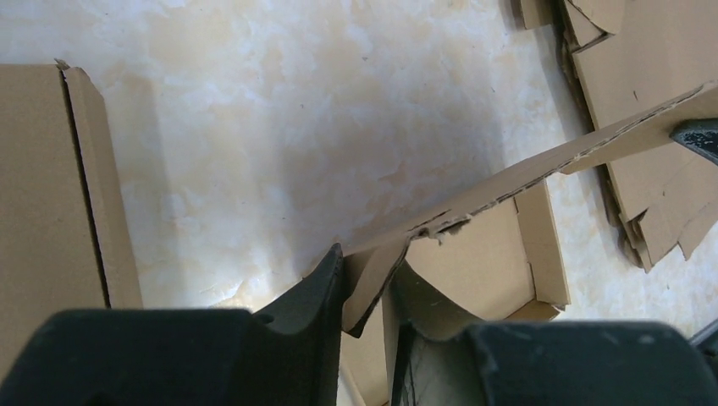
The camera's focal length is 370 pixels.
Which horizontal direction does the plain brown corrugated paper box at column 66, row 249 take toward the cardboard at column 654, row 61 in this image, right or left?
Answer: Right
In terms of distance from the camera, is the plain brown corrugated paper box at column 66, row 249 closer or farther than the cardboard at column 654, row 61?
Answer: Closer
From the plain brown corrugated paper box at column 66, row 249, is the cardboard at column 654, row 61 down or up in the frame?
Answer: Up
